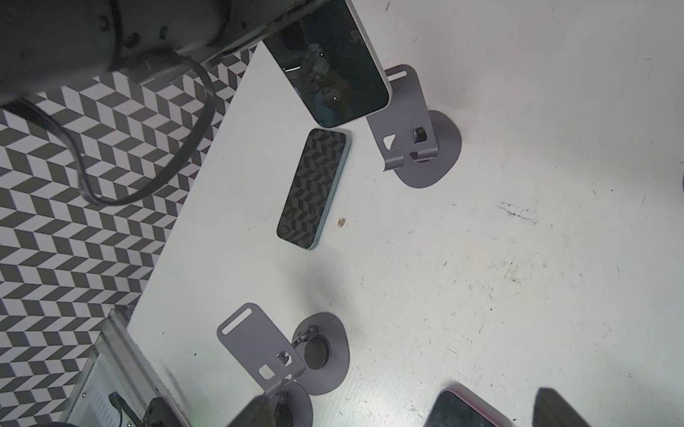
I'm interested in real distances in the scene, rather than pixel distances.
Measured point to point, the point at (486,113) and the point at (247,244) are 361 millimetres apart.
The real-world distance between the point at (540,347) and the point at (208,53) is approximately 307 millimetres.
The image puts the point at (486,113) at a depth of 344 millimetres.
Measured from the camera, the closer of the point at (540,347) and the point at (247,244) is the point at (540,347).
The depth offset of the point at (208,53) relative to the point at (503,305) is -108 millimetres.
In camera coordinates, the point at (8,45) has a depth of 104 millimetres.
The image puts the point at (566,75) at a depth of 305 millimetres.
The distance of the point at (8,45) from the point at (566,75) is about 377 millimetres.
